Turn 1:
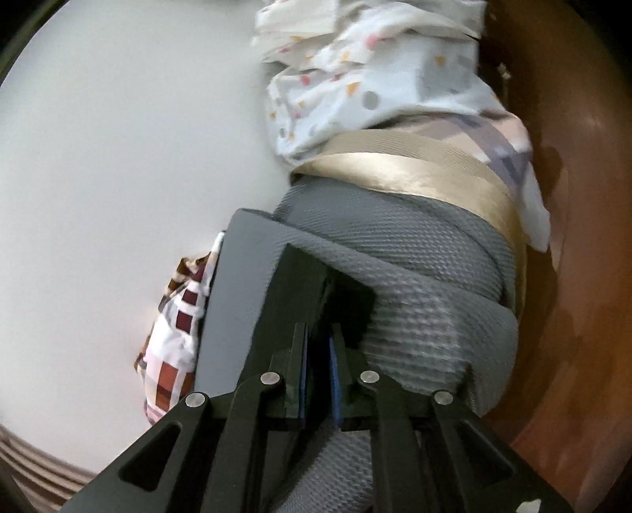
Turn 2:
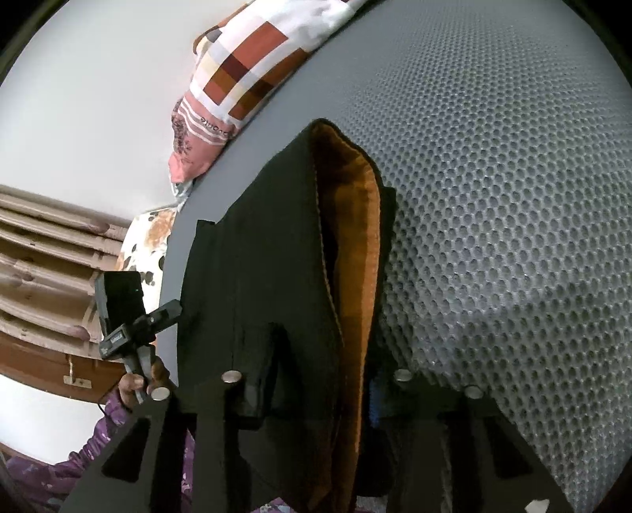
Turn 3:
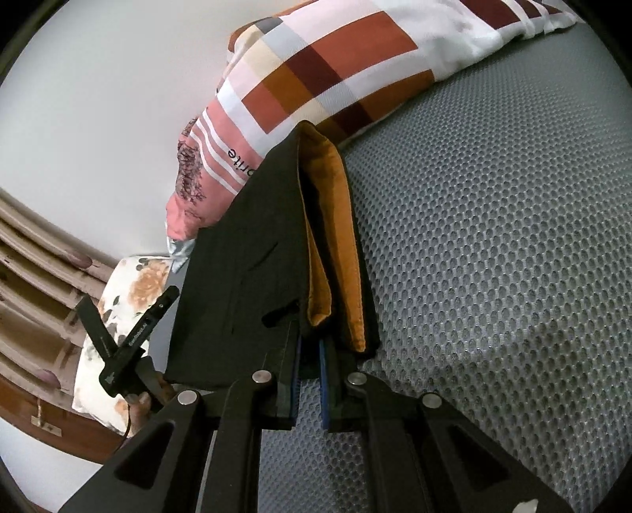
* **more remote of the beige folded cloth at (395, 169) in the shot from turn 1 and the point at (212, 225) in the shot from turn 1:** the point at (212, 225) in the shot from turn 1
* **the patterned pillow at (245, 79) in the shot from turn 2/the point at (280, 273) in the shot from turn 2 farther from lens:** the patterned pillow at (245, 79) in the shot from turn 2
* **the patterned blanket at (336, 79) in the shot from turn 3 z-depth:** 16.7 cm
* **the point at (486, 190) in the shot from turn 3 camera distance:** 11.4 cm
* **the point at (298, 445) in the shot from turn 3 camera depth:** 12.8 cm
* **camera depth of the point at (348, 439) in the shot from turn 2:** 8.5 cm
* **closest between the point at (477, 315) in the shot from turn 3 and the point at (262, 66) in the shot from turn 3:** the point at (477, 315) in the shot from turn 3
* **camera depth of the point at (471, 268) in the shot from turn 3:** 11.0 cm
